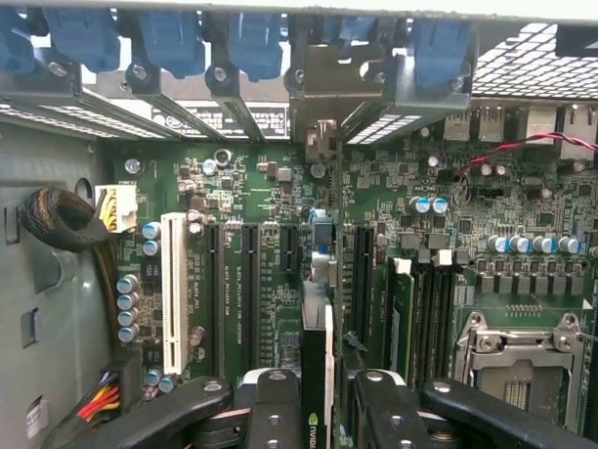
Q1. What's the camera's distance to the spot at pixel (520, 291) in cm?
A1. about 21.3 centimeters

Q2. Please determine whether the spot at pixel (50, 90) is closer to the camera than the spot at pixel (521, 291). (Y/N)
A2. Y

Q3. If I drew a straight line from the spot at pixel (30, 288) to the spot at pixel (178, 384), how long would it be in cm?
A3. about 10.1 centimeters

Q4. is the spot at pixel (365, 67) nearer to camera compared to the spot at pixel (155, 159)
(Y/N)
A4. Y

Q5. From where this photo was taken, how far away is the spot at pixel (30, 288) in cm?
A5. about 15.5 centimeters

